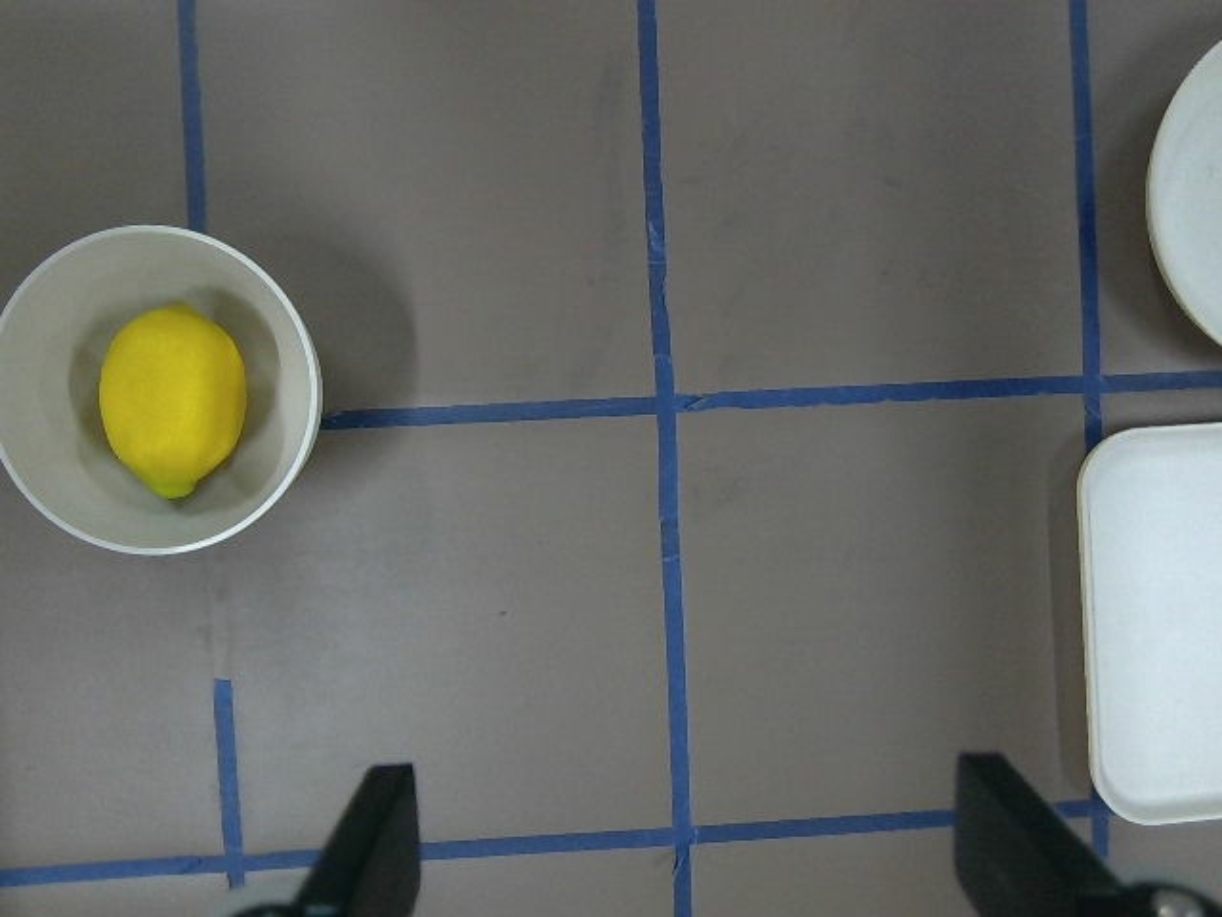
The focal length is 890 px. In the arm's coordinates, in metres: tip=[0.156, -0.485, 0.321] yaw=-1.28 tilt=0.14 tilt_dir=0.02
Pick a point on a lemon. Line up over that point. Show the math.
Lemon: pixel (172, 392)
Spot straight below the gripper: (618, 580)
Error right in the image ≈ -0.208 m
Error up in the image ≈ 0.101 m
Image right, in the arm's axes = (cos(yaw), sin(yaw)) = (cos(-1.28), sin(-1.28)) = (0.287, -0.958)
Image up, in the arm's axes = (-sin(yaw), cos(yaw)) = (0.958, 0.287)
Move = error right · image right + error up · image up = -0.208 · (0.287, -0.958) + 0.101 · (0.958, 0.287) = (0.037, 0.228) m
Target = tip + move = (0.156, -0.485) + (0.037, 0.228) = (0.193, -0.257) m
Distance to move = √(0.037² + 0.228²) = 0.231 m
Lined up already (within 0.02 m)? 0.231 ≥ 0.02, so no
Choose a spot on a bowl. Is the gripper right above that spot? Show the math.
Bowl: pixel (62, 319)
Spot straight below the gripper: (618, 580)
Error right in the image ≈ -0.266 m
Error up in the image ≈ 0.138 m
Image right, in the arm's axes = (cos(yaw), sin(yaw)) = (cos(-1.28), sin(-1.28)) = (0.287, -0.958)
Image up, in the arm's axes = (-sin(yaw), cos(yaw)) = (0.958, 0.287)
Move = error right · image right + error up · image up = -0.266 · (0.287, -0.958) + 0.138 · (0.958, 0.287) = (0.056, 0.294) m
Target = tip + move = (0.156, -0.485) + (0.056, 0.294) = (0.212, -0.191) m
Distance to move = √(0.056² + 0.294²) = 0.299 m
Lined up (within 0.02 m)? 0.299 ≥ 0.02, so no
